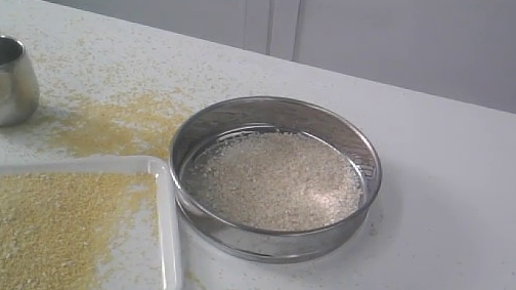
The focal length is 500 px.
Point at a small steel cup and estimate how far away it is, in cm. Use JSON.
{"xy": [9, 91], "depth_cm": 50.9}
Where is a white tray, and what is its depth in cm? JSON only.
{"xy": [161, 270], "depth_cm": 43.8}
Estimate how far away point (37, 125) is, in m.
0.552
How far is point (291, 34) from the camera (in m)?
1.087
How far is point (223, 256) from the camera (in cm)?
46.1
